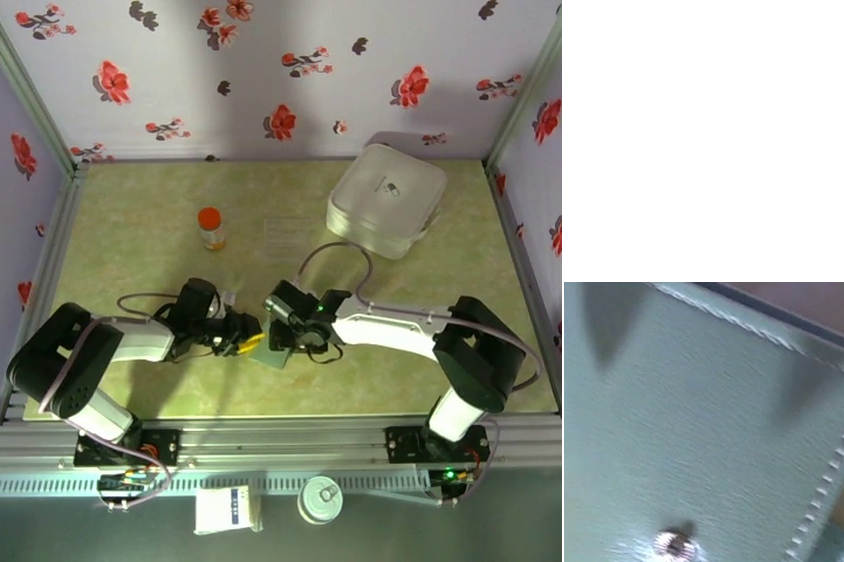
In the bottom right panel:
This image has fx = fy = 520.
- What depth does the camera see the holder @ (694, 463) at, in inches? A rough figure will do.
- Approx. 4 inches.
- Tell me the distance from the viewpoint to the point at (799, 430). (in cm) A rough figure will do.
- Approx. 10 centimeters.
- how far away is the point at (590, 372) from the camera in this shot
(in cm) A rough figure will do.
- Approx. 11 centimeters.
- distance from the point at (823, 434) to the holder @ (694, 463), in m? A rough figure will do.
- Approx. 0.03 meters.
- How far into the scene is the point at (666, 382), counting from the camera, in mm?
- Approx. 105 millimeters.
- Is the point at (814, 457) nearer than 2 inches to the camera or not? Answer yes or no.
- No.
